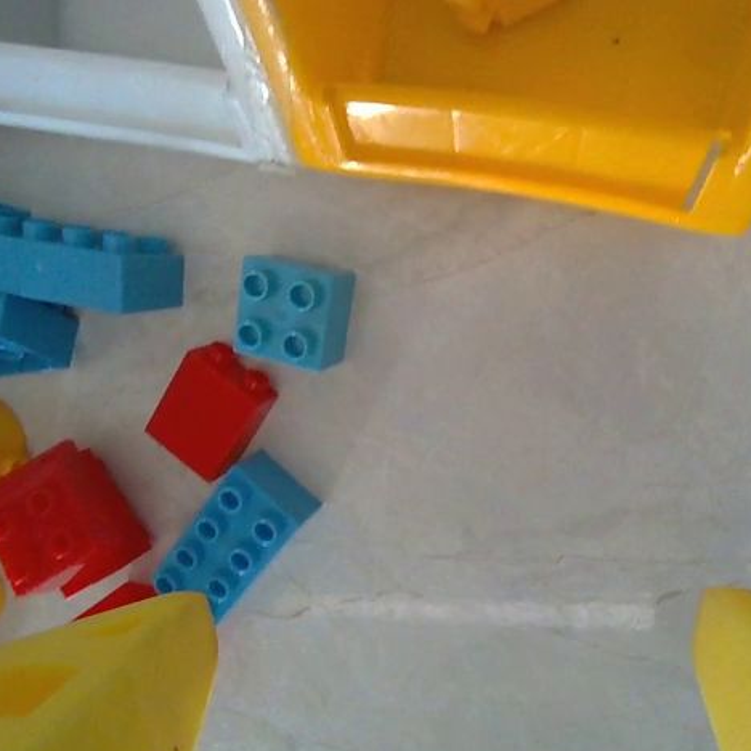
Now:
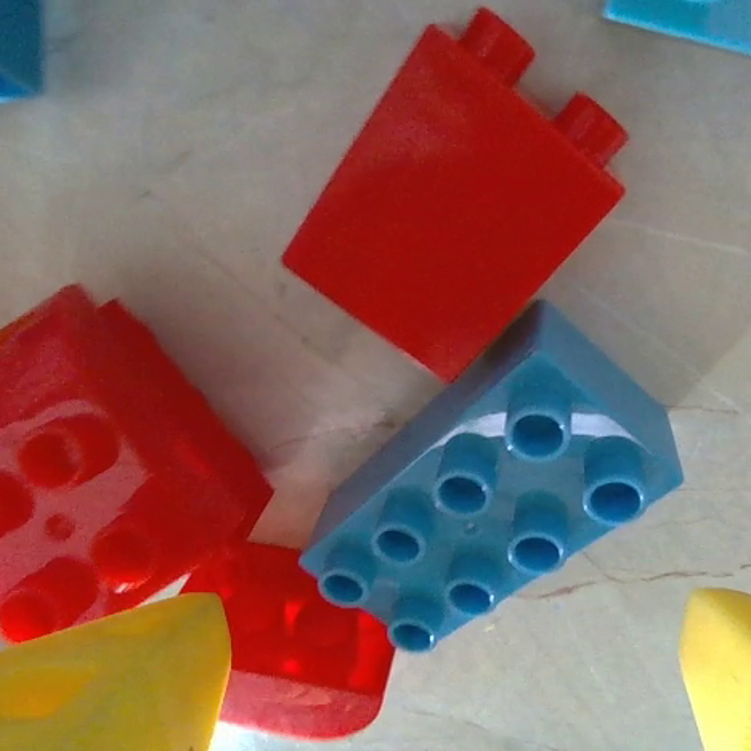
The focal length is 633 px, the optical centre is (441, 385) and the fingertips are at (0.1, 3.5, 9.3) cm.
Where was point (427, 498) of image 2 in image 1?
[198, 535]
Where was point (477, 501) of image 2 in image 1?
[212, 533]
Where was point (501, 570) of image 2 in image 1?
[228, 572]
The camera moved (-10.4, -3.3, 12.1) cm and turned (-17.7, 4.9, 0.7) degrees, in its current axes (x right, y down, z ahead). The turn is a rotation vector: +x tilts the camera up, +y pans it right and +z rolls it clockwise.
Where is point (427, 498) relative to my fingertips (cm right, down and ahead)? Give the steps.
Match in image 1: (198, 535)
Lens distortion: small
Without the rotation = (198, 535) rotated by (17.7, -4.9, -0.7) degrees = (141, 342)
Parallax in x = 141 − 427 = -286 px
Pixels from centre = 141 − 441 = -300 px
Depth = (focal length × move right − pixels from centre × move ahead) / parallax = (633 × (-10.4) − (-300) × 12.1) / (-286) = (-6583.2 − (-3630)) / (-286) = -2953.2 / (-286) = 10.3 cm
Right of the camera = (x − centre x) × depth / focal length = (427 − 441) × 10.3 / 633 = -0.2 cm
Down from the camera = (y − centre y) × depth / focal length = (498 − 385) × 10.3 / 633 = 1.8 cm
Offset = (right, down, depth) − fingertips = (-0.2, 1.8, 10.3) − (0.1, 3.5, 9.3) = (-0.3, -1.7, 1.0) cm
Would the fingertips close on that exact spot? no
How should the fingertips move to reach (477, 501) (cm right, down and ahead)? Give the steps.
Match in image 1: (212, 533)
Lens distortion: small
Without the rotation = (212, 533) rotated by (17.7, -4.9, -0.7) degrees = (156, 339)
Parallax in x = 156 − 477 = -321 px
Pixels from centre = 156 − 441 = -285 px
Depth = (focal length × move right − pixels from centre × move ahead) / parallax = (633 × (-10.4) − (-285) × 12.1) / (-321) = (-6583.2 − (-3448.5)) / (-321) = -3134.7 / (-321) = 9.8 cm
Right of the camera = (x − centre x) × depth / focal length = (477 − 441) × 9.8 / 633 = 0.6 cm
Down from the camera = (y − centre y) × depth / focal length = (501 − 385) × 9.8 / 633 = 1.8 cm
Offset = (right, down, depth) − fingertips = (0.6, 1.8, 9.8) − (0.1, 3.5, 9.3) = (0.5, -1.7, 0.5) cm
Would the fingertips close on that exact spot? maybe
